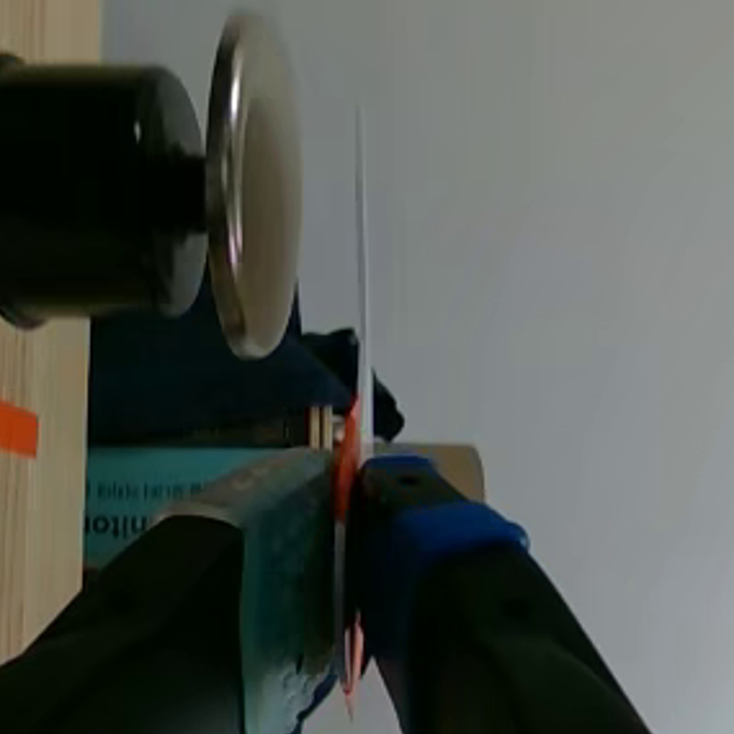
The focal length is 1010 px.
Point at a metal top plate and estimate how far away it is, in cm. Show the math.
Location: (251, 184)
Opposite edges: (254, 11), (254, 356)
Size in the image = 356 - 11 = 345 px
True size ≈ 4.9 cm
Depth = focal length × true size / size in the image = 1010 × 4.9 / 345 = 14.3 cm
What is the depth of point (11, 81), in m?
0.139
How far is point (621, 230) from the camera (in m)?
1.036
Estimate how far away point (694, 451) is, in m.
1.196
